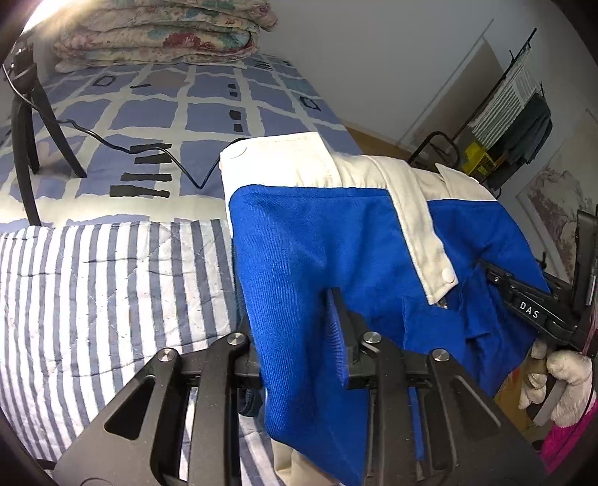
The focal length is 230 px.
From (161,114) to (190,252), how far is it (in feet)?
0.994

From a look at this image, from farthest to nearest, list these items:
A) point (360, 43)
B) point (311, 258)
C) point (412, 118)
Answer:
point (412, 118)
point (360, 43)
point (311, 258)

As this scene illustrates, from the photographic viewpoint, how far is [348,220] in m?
0.142

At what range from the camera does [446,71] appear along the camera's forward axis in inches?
45.05

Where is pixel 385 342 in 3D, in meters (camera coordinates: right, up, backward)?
(0.032, -0.039, -0.075)

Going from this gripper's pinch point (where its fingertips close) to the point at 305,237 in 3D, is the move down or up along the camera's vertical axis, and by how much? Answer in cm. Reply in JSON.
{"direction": "up", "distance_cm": 3.5}

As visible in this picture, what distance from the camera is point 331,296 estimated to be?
108 mm

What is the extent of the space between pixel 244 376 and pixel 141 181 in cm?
27.4

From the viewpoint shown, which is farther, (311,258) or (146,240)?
(146,240)

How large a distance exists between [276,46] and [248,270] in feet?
4.158

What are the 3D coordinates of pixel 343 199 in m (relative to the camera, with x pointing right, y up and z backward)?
(0.028, 0.024, -0.142)

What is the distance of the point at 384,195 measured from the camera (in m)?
0.151

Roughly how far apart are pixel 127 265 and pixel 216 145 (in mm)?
234

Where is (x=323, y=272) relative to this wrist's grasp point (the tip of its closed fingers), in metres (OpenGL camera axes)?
(0.014, 0.016, 0.007)

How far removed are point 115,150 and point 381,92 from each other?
5.302ft

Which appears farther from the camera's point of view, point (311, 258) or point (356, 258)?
point (356, 258)

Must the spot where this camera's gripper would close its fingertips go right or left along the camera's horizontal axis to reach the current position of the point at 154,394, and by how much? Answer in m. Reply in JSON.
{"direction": "left", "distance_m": 0.043}

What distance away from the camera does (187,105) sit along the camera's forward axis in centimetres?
37.0

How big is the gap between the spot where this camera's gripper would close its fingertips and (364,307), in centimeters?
4.3

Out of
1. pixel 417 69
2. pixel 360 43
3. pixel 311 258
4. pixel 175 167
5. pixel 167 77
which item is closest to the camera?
pixel 311 258

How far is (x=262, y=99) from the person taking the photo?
0.502m

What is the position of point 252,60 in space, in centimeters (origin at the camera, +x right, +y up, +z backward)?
(-18.5, 72.0, -71.7)

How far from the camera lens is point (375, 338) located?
0.253ft

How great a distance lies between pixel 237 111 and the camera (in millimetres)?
421

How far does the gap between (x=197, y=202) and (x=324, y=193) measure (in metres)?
0.178

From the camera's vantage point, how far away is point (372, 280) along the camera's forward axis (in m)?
0.144

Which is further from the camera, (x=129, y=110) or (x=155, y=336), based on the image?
(x=129, y=110)
